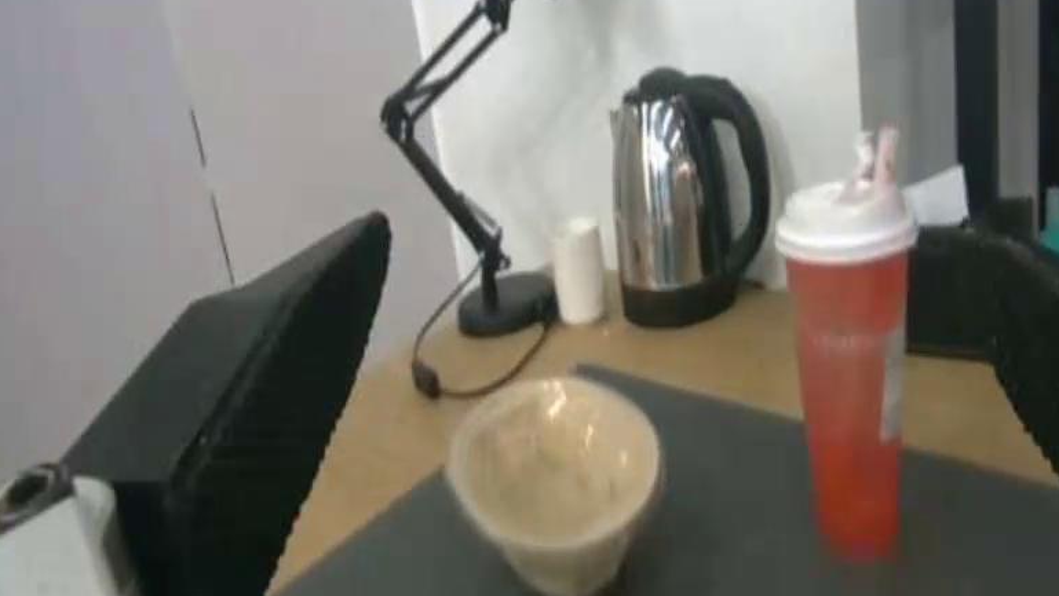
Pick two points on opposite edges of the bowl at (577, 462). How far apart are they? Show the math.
Real size ≈ 14.9 cm
Edges: (490, 543), (638, 406)
Size in pixels = √((638 - 490)² + (543 - 406)²) = 202 px
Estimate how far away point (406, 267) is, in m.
1.30
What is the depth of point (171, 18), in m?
1.03
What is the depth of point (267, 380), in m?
0.08
